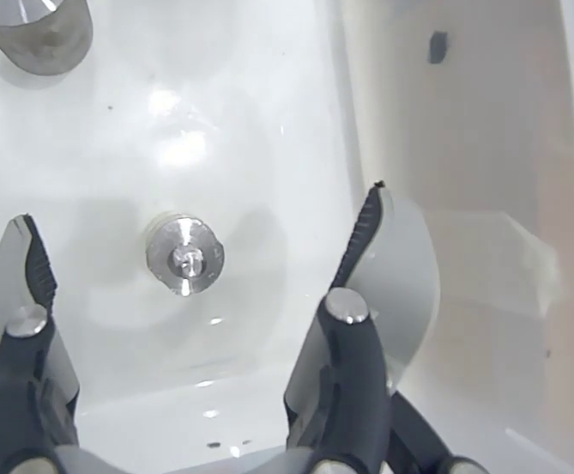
What's the camera depth reading for the small metal stud at pixel x=187, y=261?
=> 4.8 inches
Checking: how far is point x=207, y=120 from my camera right now?
=> 6.6 inches
the camera and point x=142, y=225 more than 20 inches apart? (yes/no)
=> no
the depth at point x=559, y=324?
=> 4.8 inches
Need depth of point x=231, y=105 from the camera.
=> 6.7 inches
From this vantage point, how far off is point x=139, y=50?
=> 6.1 inches
Give me the depth of point x=248, y=346.
=> 7.4 inches
Is point x=446, y=252 more distant from the camera than 4 inches? (yes/no)
=> yes
